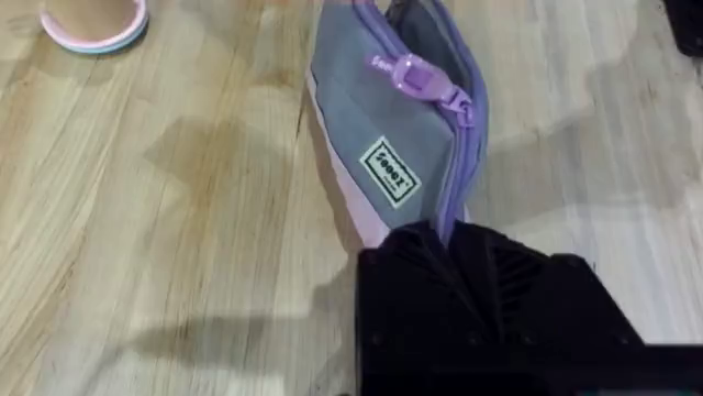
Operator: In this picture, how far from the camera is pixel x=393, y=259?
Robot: 6.4in
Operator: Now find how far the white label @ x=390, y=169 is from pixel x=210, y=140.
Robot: 6.9in
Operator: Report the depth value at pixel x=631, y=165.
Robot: 14.0in
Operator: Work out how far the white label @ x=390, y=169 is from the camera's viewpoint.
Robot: 8.0in
